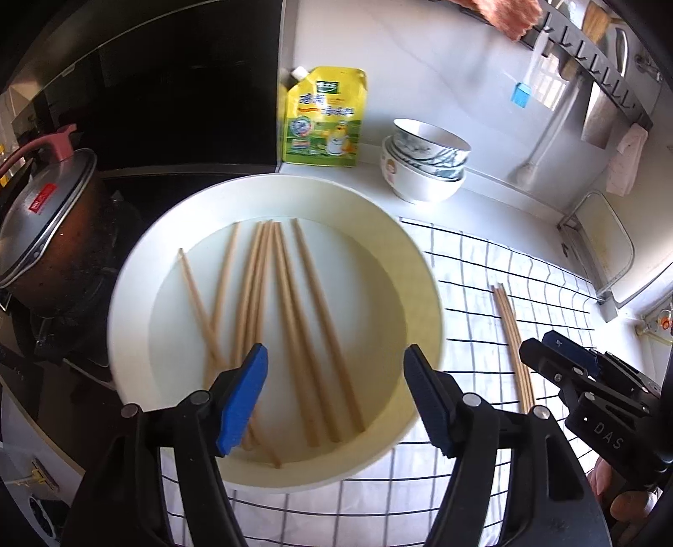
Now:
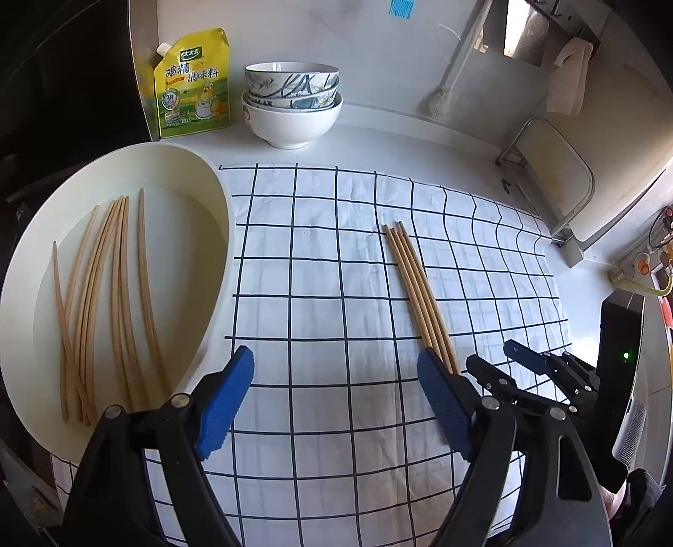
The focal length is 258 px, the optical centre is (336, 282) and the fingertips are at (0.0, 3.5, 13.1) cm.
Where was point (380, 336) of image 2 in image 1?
[493, 370]
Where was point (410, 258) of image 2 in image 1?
[509, 314]
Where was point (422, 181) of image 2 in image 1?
[517, 250]
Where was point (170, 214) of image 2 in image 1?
[336, 251]
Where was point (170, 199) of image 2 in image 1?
[329, 235]
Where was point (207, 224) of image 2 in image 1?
[374, 268]
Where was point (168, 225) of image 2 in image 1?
[336, 261]
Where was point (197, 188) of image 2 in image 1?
[365, 233]
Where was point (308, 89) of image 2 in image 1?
[452, 162]
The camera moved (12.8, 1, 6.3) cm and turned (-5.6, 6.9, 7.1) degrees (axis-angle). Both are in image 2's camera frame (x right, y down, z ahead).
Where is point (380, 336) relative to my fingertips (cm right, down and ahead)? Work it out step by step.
Same point in image 1: (493, 370)
Lens distortion: too large to triangulate
Depth by eye ≈ 22.5 cm
Right of the camera ≈ 4.0 cm
Down from the camera ≈ 4.8 cm
Offset = (right, down, depth) - fingertips = (4.0, 4.8, 22.5) - (0.0, 3.5, 13.1) = (4.0, 1.3, 9.4) cm
If I closed now, would that point be between the fingertips? no
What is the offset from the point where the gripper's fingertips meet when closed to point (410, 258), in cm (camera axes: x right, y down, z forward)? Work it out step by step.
Same point in image 1: (509, 314)
Lens distortion: too large to triangulate
Depth by eye ≈ 26.7 cm
Right of the camera ≈ 7.9 cm
Down from the camera ≈ -2.5 cm
Offset = (right, down, depth) - fingertips = (7.9, -2.5, 26.7) - (0.0, 3.5, 13.1) = (7.9, -6.0, 13.6) cm
If I closed now, would that point be between the fingertips? no
